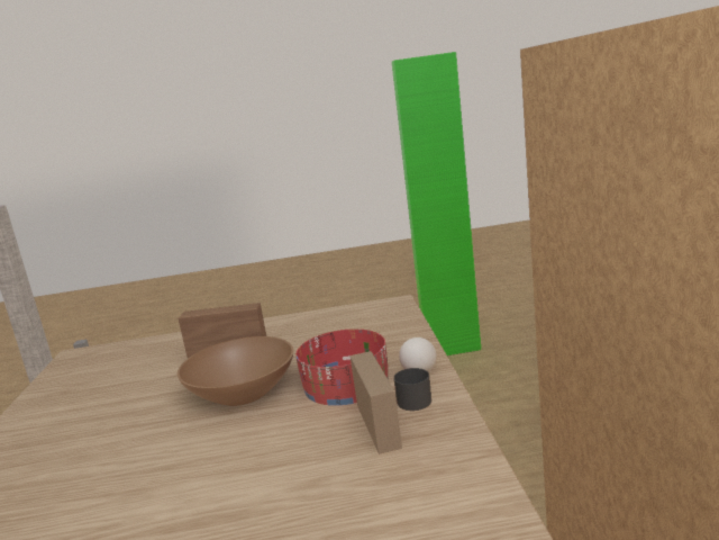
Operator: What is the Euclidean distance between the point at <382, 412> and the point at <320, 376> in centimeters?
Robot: 18.5
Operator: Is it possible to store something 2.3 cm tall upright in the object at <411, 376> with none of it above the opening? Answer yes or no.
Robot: yes
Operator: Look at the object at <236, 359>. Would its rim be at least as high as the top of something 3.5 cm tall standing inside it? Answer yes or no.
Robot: yes
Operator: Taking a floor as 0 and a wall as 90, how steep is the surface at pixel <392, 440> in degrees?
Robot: 90
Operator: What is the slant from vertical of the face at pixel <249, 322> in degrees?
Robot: 0
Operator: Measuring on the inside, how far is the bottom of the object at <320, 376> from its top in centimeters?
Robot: 6.8
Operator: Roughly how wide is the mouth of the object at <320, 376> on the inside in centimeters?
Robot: 15.6
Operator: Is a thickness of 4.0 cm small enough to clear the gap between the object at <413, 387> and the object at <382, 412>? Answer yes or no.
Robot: no
